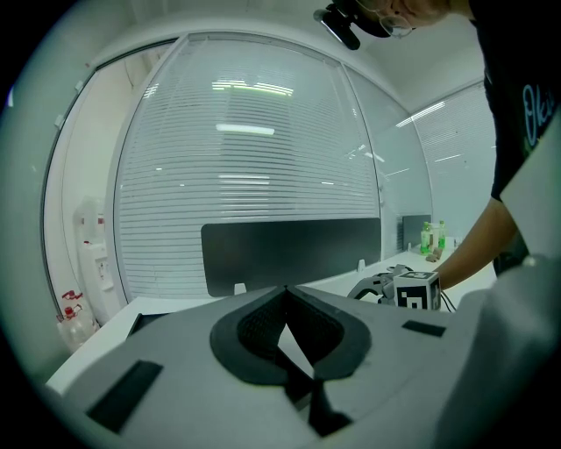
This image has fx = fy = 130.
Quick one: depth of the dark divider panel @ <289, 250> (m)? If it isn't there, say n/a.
0.447
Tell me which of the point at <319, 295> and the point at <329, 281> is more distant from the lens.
point at <329, 281>
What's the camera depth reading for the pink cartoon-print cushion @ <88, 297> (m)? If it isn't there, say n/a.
n/a
